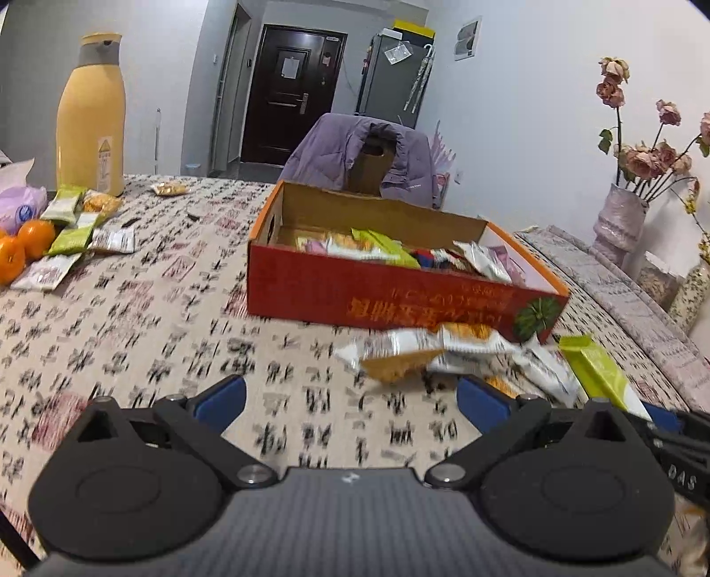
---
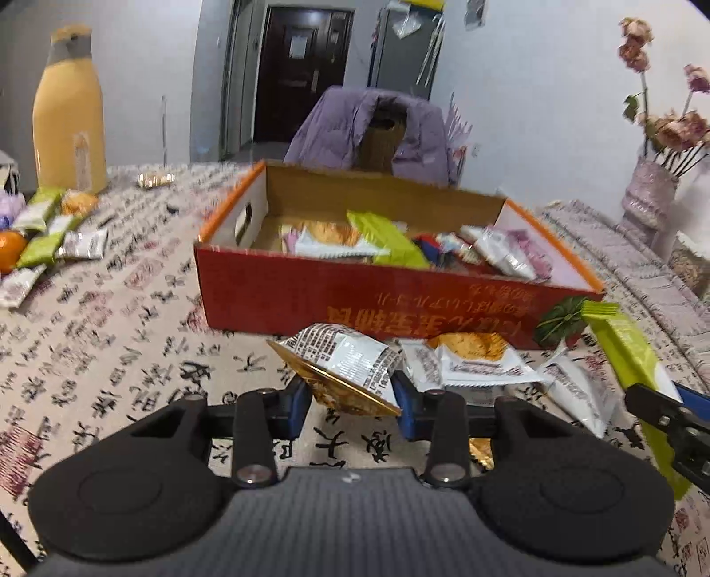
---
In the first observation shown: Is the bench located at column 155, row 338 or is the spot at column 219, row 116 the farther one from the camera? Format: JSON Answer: {"result": "spot at column 219, row 116"}
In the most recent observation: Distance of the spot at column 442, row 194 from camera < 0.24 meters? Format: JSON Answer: {"result": false}
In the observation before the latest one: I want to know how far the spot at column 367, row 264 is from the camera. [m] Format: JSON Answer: {"result_m": 0.26}
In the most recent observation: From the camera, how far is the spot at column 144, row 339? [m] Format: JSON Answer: {"result_m": 0.21}
